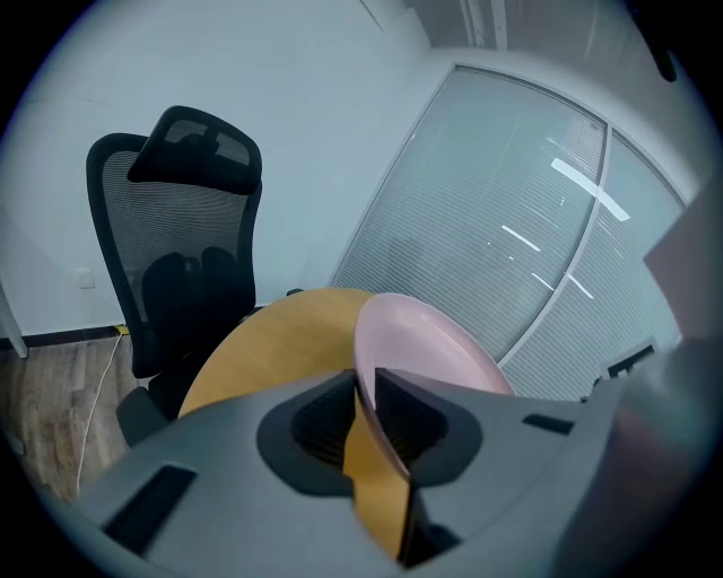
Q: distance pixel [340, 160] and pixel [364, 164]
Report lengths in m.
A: About 0.141 m apart.
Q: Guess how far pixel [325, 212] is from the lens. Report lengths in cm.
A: The camera is 88.8 cm from pixel [325, 212].
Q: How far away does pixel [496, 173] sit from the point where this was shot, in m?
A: Roughly 0.607 m from the viewpoint.
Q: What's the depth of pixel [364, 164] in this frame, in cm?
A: I'd estimate 82.8 cm.
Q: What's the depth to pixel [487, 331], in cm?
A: 68.1 cm from the camera.
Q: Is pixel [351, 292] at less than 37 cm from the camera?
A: nope
